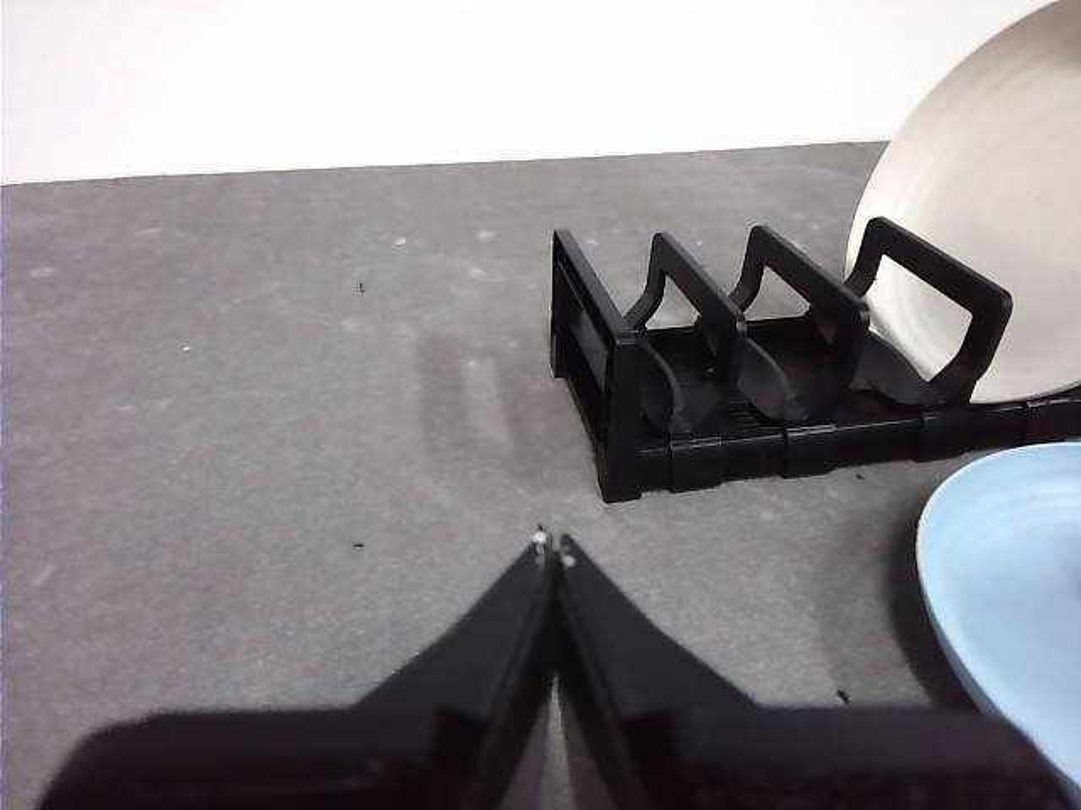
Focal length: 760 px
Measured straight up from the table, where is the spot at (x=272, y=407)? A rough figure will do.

Its height is 0 centimetres.

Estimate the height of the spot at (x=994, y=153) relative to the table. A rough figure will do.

It's 11 centimetres up.

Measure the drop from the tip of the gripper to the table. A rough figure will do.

The drop is 12 centimetres.

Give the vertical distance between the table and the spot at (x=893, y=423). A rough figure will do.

It's 2 centimetres up.

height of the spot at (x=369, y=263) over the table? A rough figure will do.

Its height is 0 centimetres.

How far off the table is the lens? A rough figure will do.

The camera is at 21 centimetres.

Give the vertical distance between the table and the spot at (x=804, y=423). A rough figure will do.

Its height is 2 centimetres.

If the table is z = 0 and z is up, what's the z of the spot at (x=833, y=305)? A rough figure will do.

It's 7 centimetres up.

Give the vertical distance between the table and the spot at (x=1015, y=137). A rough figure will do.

Its height is 12 centimetres.

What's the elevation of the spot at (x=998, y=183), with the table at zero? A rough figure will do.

It's 10 centimetres up.

